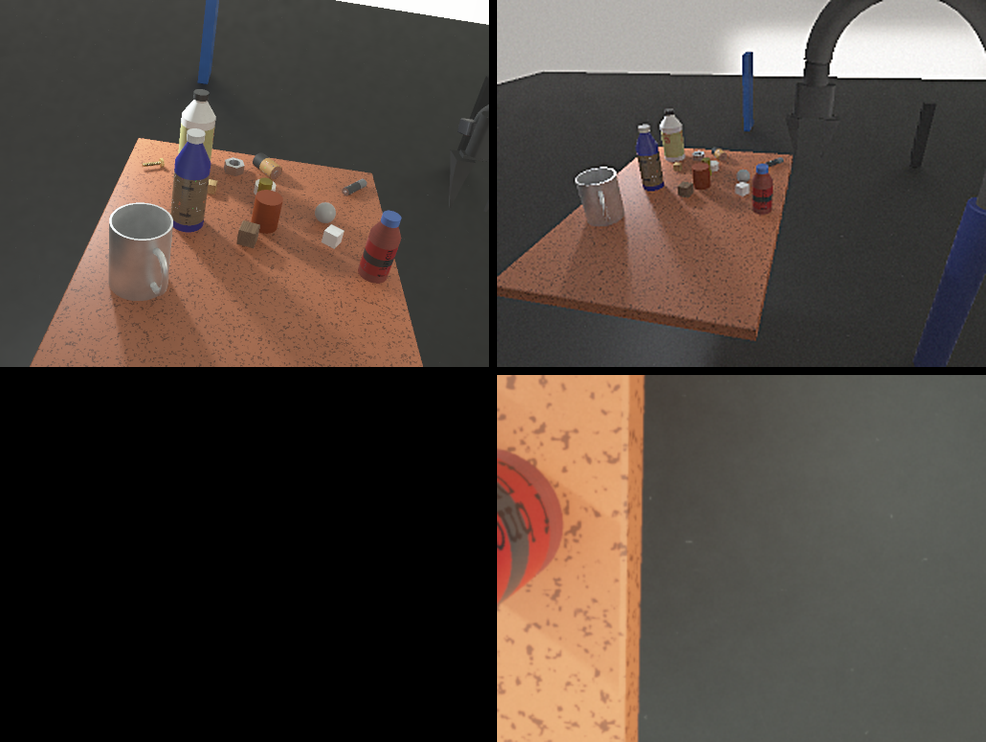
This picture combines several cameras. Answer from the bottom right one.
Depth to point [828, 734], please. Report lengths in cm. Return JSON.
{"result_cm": 94.3}
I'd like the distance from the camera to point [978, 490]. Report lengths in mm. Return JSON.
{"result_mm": 849}
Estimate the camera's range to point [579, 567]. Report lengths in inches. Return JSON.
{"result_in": 10.5}
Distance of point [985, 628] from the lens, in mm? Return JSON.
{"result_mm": 892}
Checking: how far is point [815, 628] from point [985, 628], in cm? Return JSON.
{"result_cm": 21.9}
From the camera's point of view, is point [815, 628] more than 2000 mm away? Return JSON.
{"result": false}
